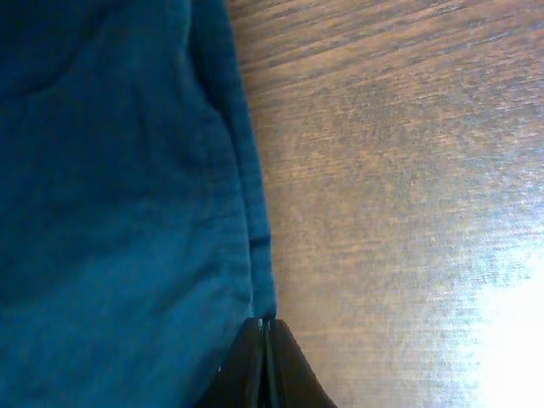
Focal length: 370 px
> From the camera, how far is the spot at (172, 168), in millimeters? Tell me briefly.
The distance between the lens and the spot at (172, 168) is 162 millimeters.
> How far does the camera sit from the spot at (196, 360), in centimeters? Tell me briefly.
In camera coordinates, the spot at (196, 360) has a depth of 18.0 centimeters.
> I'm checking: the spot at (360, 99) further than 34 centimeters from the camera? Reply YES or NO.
NO
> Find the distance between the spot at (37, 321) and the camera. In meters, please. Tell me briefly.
From where the picture was taken, the spot at (37, 321) is about 0.200 meters away.
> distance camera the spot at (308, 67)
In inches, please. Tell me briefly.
The spot at (308, 67) is at a depth of 5.6 inches.
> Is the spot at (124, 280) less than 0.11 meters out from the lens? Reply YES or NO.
NO
